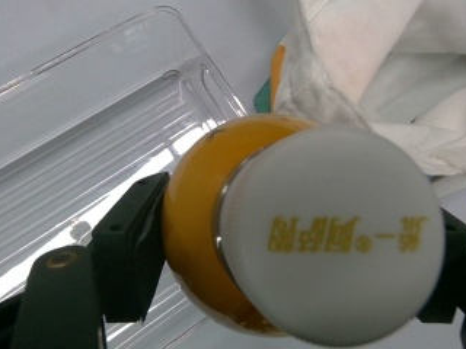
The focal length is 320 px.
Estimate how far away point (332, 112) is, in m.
0.157
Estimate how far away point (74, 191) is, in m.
0.231
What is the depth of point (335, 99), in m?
0.152
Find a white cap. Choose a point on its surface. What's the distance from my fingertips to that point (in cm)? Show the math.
Where the fingertips would meet: at (261, 195), depth ≈ 11.4 cm
White cap: at (331, 229), depth ≈ 5.0 cm
Ahead = object depth − fingertip depth = 5.0 − 11.4 = -6.4 cm
Right of the fingertips ≈ 0.6 cm
Down from the fingertips ≈ 0.1 cm
Distance = √(ahead² + right² + down²) = √((-6.4)² + 0.6² + 0.1²) = 6.4 cm
